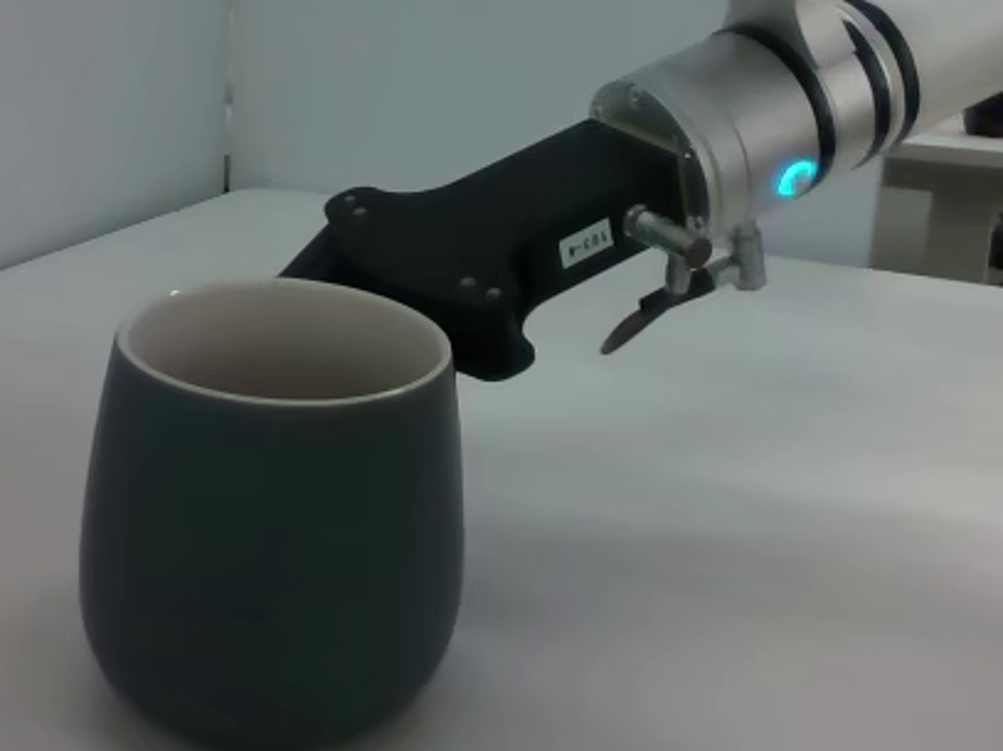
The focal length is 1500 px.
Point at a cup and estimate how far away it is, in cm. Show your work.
Location: (274, 528)
Endpoints: (85, 515), (462, 515)
Size in pixels = 462 - 85 = 377 px
Physical size ~ 8.9 cm
Depth = focal length * physical size / size in pixels = 1500 * 8.9 / 377 = 35.4 cm
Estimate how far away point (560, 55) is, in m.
0.884
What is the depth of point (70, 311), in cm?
69.5
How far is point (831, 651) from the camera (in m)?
0.402
